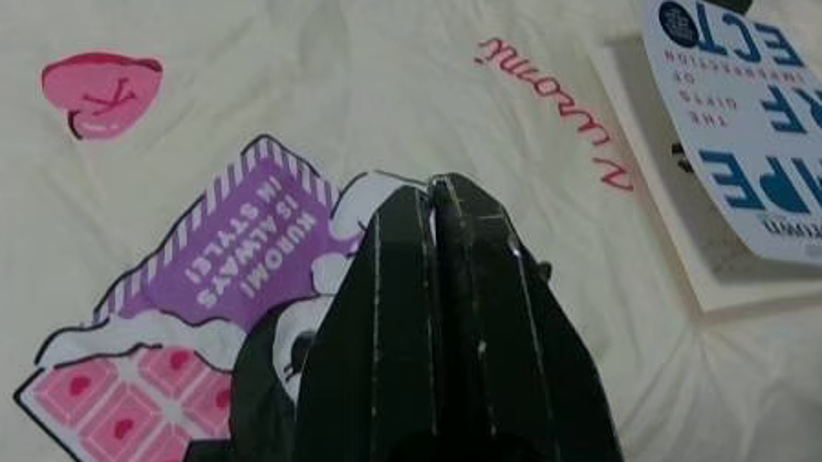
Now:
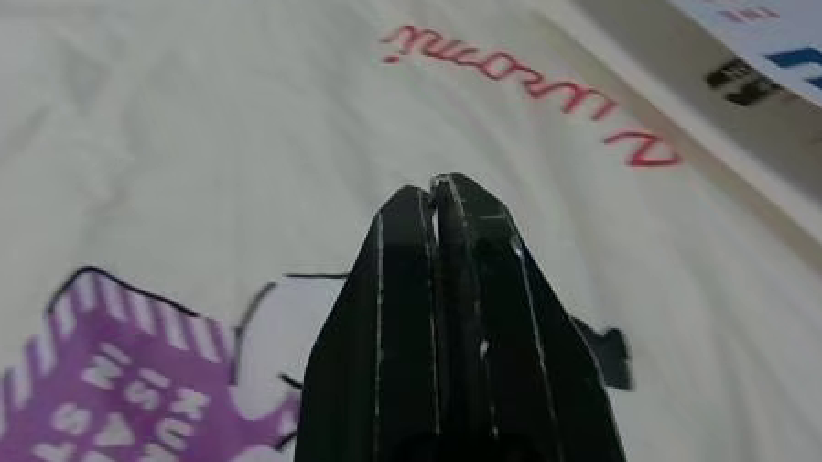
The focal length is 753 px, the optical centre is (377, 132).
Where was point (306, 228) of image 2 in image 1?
[394, 154]
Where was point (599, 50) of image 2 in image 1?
[615, 100]
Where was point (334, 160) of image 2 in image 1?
[422, 117]
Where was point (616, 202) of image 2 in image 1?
[579, 202]
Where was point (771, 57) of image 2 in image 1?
[701, 152]
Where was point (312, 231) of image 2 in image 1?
[397, 157]
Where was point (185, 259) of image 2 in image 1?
[321, 148]
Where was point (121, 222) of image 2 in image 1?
[289, 112]
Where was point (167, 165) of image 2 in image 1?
[322, 84]
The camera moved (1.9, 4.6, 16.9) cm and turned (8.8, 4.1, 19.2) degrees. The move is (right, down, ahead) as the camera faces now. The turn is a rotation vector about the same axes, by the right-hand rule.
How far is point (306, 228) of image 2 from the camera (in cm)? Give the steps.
In image 1: (394, 154)
Lens distortion: small
Corrected for the turn = (394, 154) rotated by (-8.8, -4.1, -19.2) degrees = (367, 271)
Shift in x = 367 - 306 = 61 px
Pixels from centre = 367 - 377 = -10 px
Depth = (focal length × move right - pixels from centre × move ahead) / shift = (753 × 1.9 - (-10) × 16.9) / 61 = (1430.7 - (-169)) / 61 = 1599.7 / 61 = 26.2 cm
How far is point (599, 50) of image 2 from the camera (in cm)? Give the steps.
In image 1: (615, 100)
Lens distortion: small
Corrected for the turn = (615, 100) rotated by (-8.8, -4.1, -19.2) degrees = (553, 147)
Shift in y = 147 - 50 = 97 px
Pixels from centre = 147 - 132 = 15 px
Depth = (focal length × move down - pixels from centre × move ahead) / shift = (753 × 4.6 - 15 × 16.9) / 97 = (3463.8 - 253.5) / 97 = 3210.3 / 97 = 33.1 cm
